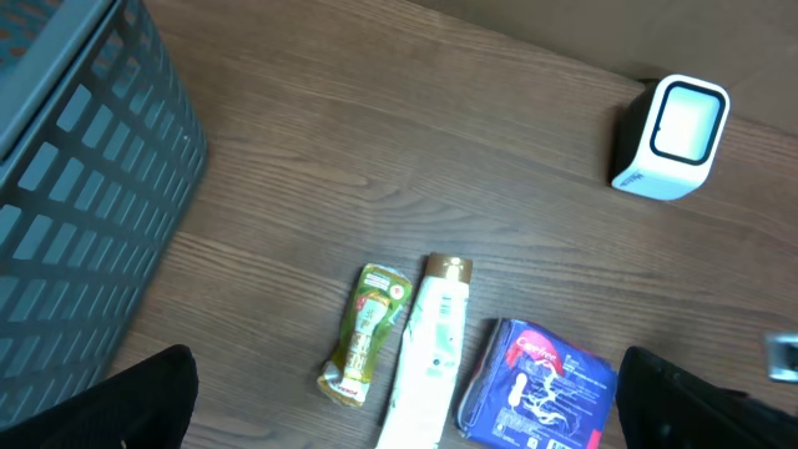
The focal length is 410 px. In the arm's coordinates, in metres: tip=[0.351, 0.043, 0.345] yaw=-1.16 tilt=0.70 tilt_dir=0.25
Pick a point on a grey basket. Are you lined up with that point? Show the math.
Grey basket: at (104, 144)
Where the gripper would land if lowered vertically: (355, 334)
Error right in the image ≈ -0.168 m
Error up in the image ≈ 0.118 m
Image right, in the arm's axes = (cos(yaw), sin(yaw)) = (cos(-1.16), sin(-1.16)) = (0.399, -0.917)
Image up, in the arm's axes = (-sin(yaw), cos(yaw)) = (0.917, 0.399)
Move = error right × image right + error up × image up = -0.168 × (0.399, -0.917) + 0.118 × (0.917, 0.399) = (0.041, 0.201) m
Target = tip + move = (0.351, 0.043) + (0.041, 0.201) = (0.392, 0.244) m
Length of the move = √(0.041² + 0.201²) = 0.205 m
Lined up (within 0.02 m)? 0.205 ≥ 0.02, so no
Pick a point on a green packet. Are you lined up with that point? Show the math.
Green packet: at (383, 291)
Where the gripper would land if lowered vertically: (355, 334)
Error right in the image ≈ 0.026 m
Error up in the image ≈ 0.041 m
Image right, in the arm's axes = (cos(yaw), sin(yaw)) = (cos(-1.16), sin(-1.16)) = (0.399, -0.917)
Image up, in the arm's axes = (-sin(yaw), cos(yaw)) = (0.917, 0.399)
Move = error right × image right + error up × image up = 0.026 × (0.399, -0.917) + 0.041 × (0.917, 0.399) = (0.048, -0.007) m
Target = tip + move = (0.351, 0.043) + (0.048, -0.007) = (0.399, 0.036) m
Length of the move = √(0.048² + (-0.007)²) = 0.049 m
Lined up (within 0.02 m)? 0.049 ≥ 0.02, so no
